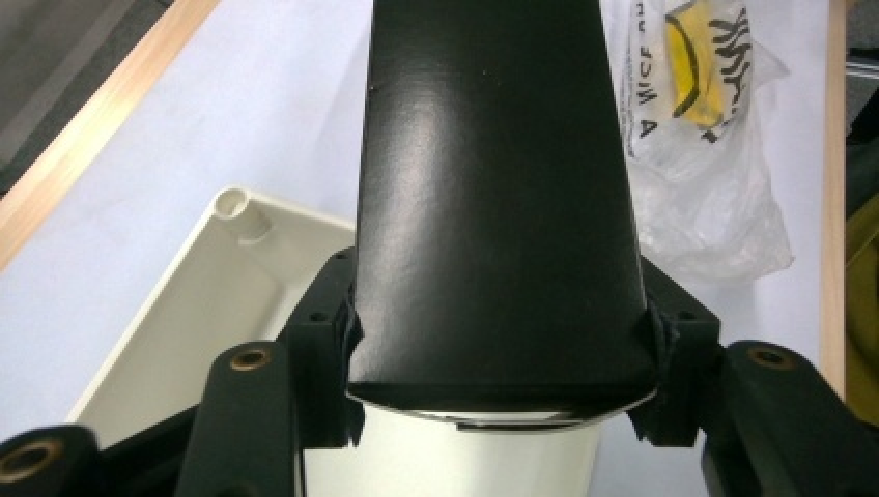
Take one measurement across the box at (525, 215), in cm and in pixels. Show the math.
Actual size ≈ 5.4 cm
Opposite edges: (357, 215), (633, 215)
Apparent size = 633 − 357 = 276 px
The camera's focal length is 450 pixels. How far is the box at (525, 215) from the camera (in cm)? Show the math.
Distance from the camera = focal length × actual size ÷ apparent size = 450 × 5.4 ÷ 276 = 8.8 cm
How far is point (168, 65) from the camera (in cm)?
39.0
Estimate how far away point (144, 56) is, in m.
0.407
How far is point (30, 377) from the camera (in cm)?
27.3
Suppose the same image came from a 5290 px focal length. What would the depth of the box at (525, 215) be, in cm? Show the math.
Distance from the camera = focal length × actual size ÷ apparent size = 5290 × 5.4 ÷ 276 = 103.5 cm
